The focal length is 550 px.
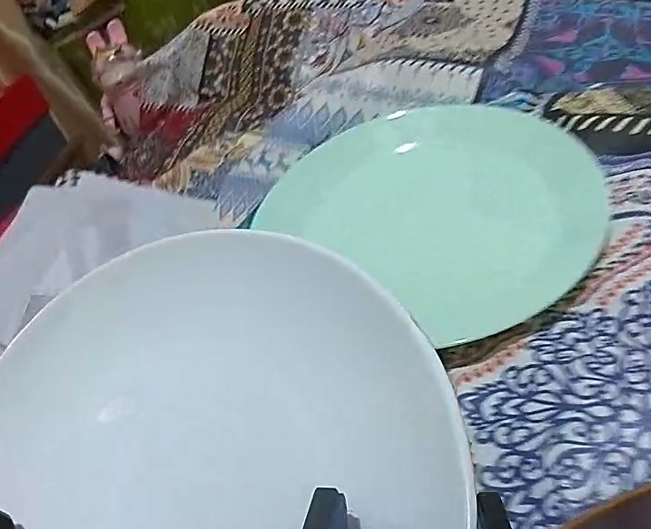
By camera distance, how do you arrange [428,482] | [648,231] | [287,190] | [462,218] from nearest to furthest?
[428,482], [648,231], [462,218], [287,190]

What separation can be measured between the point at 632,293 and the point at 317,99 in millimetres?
407

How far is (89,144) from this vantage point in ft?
3.355

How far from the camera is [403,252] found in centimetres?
27.1

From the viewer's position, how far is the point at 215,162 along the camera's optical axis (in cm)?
73.2

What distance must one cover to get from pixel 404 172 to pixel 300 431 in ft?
0.687

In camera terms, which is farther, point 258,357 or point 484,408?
point 484,408

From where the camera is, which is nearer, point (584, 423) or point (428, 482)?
point (428, 482)

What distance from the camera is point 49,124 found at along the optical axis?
0.966 metres

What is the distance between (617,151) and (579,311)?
111 millimetres

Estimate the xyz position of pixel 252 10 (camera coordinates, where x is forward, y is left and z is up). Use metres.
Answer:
(0.885, 0.137, 0.449)

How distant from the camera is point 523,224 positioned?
0.848 ft

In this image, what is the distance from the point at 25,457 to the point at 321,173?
0.736ft

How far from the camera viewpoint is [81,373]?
182 mm

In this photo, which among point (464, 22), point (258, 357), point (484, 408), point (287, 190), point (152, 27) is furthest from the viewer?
point (152, 27)

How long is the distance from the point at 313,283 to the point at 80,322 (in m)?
0.095

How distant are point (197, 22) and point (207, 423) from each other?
90.2 centimetres

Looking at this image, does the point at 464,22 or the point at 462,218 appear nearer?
the point at 462,218

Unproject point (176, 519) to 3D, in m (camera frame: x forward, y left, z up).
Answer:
(0.143, 0.045, -0.071)

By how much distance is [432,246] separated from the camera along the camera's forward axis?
267 mm

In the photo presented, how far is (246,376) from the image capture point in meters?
0.154

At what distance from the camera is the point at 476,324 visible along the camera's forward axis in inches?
8.41

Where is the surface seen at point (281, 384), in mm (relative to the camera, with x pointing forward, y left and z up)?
(147, 12, -32)
